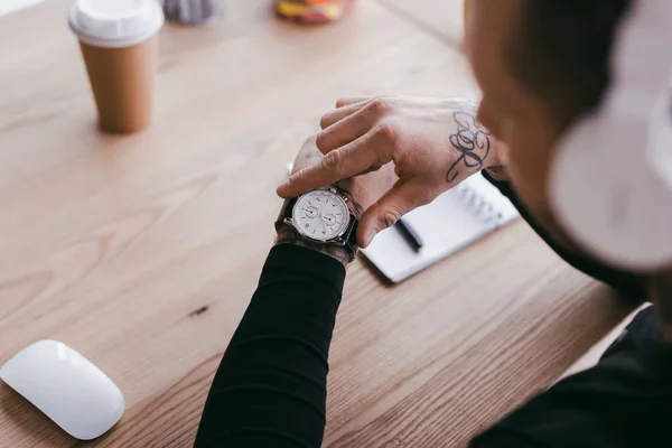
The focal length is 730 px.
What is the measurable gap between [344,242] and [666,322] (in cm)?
35

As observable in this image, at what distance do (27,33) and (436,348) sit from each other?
795 millimetres

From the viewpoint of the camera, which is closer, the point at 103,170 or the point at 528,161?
the point at 528,161

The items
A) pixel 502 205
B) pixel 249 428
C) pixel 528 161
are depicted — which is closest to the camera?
pixel 528 161

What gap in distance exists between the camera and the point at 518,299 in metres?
0.86

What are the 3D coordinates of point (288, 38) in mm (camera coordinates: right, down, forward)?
(-78, -303, 1197)

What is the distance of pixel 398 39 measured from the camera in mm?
1226

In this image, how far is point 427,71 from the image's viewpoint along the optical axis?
1170 millimetres

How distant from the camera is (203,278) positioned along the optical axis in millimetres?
841

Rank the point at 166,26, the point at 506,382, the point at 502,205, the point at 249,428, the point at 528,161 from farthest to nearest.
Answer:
the point at 166,26 → the point at 502,205 → the point at 506,382 → the point at 249,428 → the point at 528,161

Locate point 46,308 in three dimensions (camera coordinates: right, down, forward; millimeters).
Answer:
(-315, 92, 796)

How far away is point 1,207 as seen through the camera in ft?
2.90

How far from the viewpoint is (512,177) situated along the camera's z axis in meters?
0.56

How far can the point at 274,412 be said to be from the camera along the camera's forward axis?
67 centimetres

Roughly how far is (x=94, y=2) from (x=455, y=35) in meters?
0.61

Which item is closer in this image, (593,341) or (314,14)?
(593,341)

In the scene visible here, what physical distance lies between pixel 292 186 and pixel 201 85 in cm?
36

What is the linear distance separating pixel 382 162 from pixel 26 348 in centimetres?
42

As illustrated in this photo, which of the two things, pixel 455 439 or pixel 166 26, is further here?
pixel 166 26

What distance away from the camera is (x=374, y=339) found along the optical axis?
2.63 ft

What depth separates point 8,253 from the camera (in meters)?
0.84

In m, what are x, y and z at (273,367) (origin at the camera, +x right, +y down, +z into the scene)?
(-0.06, 0.14, 0.69)

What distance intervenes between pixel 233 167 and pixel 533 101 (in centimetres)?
56
